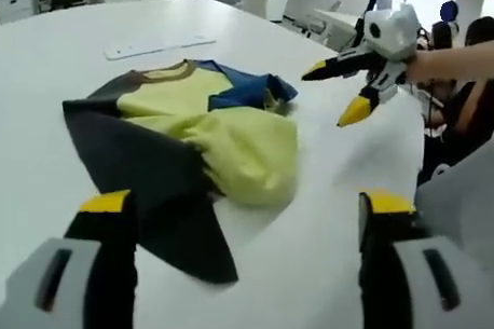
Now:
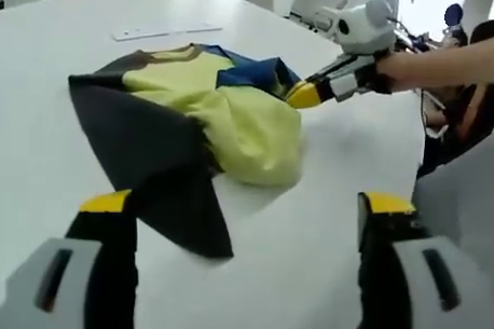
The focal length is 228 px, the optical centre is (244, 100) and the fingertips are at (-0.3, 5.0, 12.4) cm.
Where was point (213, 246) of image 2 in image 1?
[217, 271]
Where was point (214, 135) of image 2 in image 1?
[213, 159]
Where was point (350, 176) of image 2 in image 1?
[349, 188]
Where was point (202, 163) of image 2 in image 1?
[201, 189]
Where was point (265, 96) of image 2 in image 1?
[262, 114]
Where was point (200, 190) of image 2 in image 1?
[201, 216]
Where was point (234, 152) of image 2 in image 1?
[234, 175]
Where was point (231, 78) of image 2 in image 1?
[223, 101]
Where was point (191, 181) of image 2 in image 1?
[191, 208]
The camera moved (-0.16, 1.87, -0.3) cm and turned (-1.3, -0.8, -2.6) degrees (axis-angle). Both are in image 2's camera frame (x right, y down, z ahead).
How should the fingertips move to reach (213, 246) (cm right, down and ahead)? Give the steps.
In image 1: (217, 271)
Lens distortion: too large to triangulate
Depth ≈ 16.0 cm
Right of the camera ≈ -2.6 cm
Down from the camera ≈ 12.2 cm
Offset = (right, down, depth) - fingertips = (-2.6, 12.2, 16.0) - (-0.3, 5.0, 12.4) = (-2.3, 7.2, 3.6) cm
Between the fingers? no
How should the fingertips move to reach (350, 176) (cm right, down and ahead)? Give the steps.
In image 1: (349, 188)
Lens distortion: too large to triangulate
Depth ≈ 26.7 cm
Right of the camera ≈ 14.0 cm
Down from the camera ≈ 10.1 cm
Offset = (right, down, depth) - fingertips = (14.0, 10.1, 26.7) - (-0.3, 5.0, 12.4) = (14.3, 5.1, 14.3) cm
Between the fingers? no
